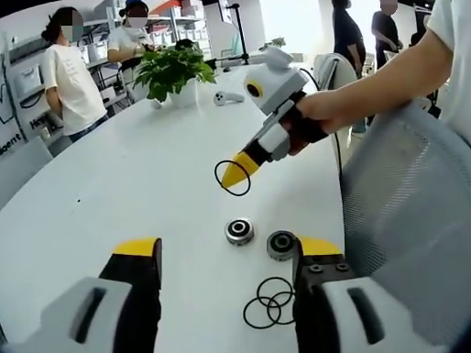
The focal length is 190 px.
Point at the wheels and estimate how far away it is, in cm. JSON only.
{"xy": [239, 231], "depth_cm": 25.6}
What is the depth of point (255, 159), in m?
0.220
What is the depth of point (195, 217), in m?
0.313
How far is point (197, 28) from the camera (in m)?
3.909
